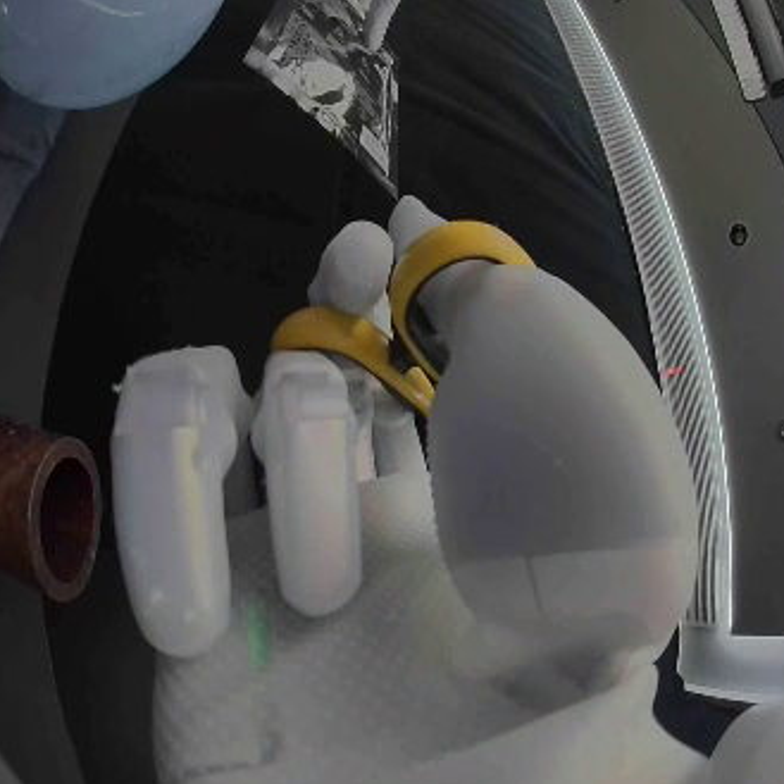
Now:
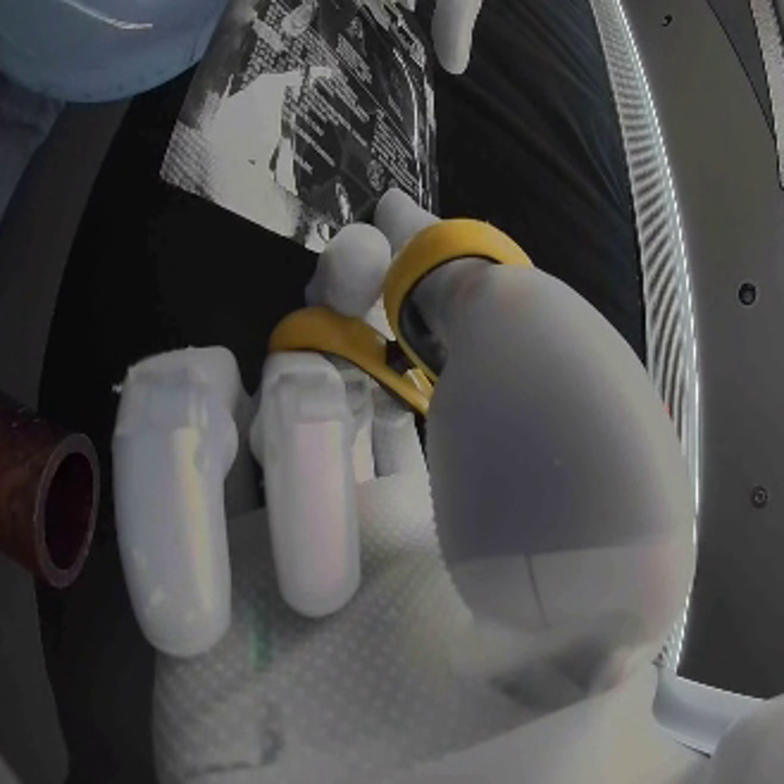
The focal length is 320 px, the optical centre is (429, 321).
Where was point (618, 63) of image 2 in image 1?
[579, 49]
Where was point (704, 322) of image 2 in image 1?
[702, 277]
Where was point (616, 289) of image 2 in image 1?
[608, 265]
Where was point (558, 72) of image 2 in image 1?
[522, 70]
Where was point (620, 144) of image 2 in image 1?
[592, 126]
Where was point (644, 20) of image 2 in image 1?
[597, 2]
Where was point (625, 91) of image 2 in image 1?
[589, 74]
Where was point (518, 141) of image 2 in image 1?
[492, 141]
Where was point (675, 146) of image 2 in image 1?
[646, 116]
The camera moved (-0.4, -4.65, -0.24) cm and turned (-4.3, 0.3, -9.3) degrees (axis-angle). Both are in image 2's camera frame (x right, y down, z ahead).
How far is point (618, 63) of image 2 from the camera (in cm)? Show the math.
Match in image 1: (579, 49)
Lens distortion: too large to triangulate
Depth by eye ~ 143.4 cm
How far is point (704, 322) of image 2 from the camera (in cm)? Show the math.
Match in image 1: (702, 277)
Lens distortion: too large to triangulate
Depth by eye ~ 102.8 cm
